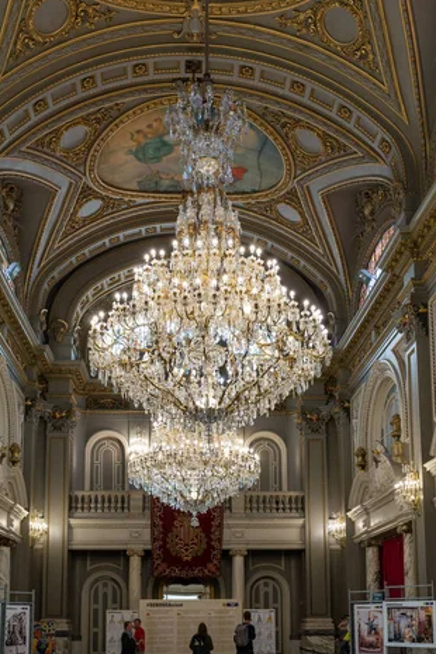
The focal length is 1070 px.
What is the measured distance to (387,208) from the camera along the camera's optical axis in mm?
20524

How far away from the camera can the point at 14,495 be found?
21.4 metres

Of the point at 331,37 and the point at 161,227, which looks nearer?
the point at 331,37

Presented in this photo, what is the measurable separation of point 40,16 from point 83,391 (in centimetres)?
1345

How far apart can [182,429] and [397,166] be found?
225 inches

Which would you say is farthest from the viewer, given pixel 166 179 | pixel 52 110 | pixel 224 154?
pixel 166 179

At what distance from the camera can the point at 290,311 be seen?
47.3ft

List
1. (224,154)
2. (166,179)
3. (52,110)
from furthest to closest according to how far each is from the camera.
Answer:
1. (166,179)
2. (52,110)
3. (224,154)

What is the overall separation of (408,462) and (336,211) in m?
6.52

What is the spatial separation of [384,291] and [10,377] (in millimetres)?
7696

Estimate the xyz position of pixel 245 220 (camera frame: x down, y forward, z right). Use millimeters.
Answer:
(-2377, 23757, 610)

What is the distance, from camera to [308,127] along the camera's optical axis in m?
19.3

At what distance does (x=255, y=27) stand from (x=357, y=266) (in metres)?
7.81

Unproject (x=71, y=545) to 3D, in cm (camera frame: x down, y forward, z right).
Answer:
(504, 2489, -340)

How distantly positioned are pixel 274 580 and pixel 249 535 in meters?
1.61

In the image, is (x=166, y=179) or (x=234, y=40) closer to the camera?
(x=234, y=40)

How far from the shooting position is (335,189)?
21.1 metres

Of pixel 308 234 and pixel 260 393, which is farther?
pixel 308 234

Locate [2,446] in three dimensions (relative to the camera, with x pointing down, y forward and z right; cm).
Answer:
(227, 2038, -410)

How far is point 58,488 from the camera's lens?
81.5 ft

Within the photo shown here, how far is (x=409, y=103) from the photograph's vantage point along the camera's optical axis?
1657 cm

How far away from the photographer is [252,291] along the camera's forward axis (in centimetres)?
1401

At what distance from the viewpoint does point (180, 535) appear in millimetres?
24736
